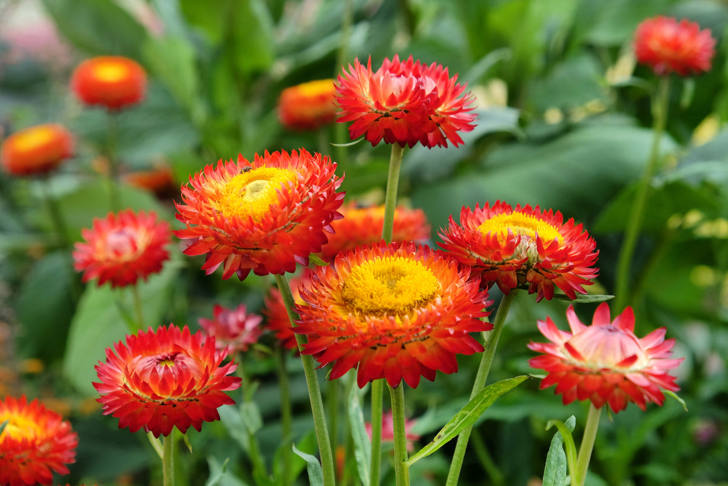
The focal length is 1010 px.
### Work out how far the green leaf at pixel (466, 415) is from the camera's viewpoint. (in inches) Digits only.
12.1

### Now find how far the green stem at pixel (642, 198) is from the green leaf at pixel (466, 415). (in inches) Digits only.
11.2

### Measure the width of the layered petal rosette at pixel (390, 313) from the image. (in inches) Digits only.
2.1

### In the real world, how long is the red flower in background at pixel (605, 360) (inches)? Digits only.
1.7

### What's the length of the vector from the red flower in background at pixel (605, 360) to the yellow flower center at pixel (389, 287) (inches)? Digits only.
2.6

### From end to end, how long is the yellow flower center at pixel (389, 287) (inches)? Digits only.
1.1

